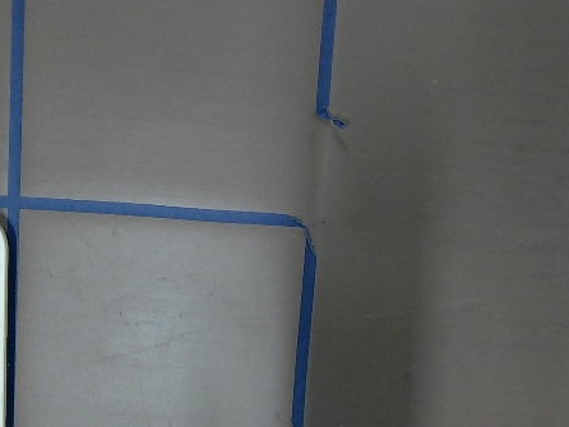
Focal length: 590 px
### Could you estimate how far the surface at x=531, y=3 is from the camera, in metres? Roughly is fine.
It's 0.46 metres away.

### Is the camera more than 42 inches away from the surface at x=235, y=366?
no

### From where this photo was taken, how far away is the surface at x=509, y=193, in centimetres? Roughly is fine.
About 47 centimetres.

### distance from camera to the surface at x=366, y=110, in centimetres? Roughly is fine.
The depth is 47 centimetres.

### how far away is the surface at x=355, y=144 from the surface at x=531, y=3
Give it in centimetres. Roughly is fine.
Around 17 centimetres, point to point.

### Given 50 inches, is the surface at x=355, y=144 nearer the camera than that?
yes

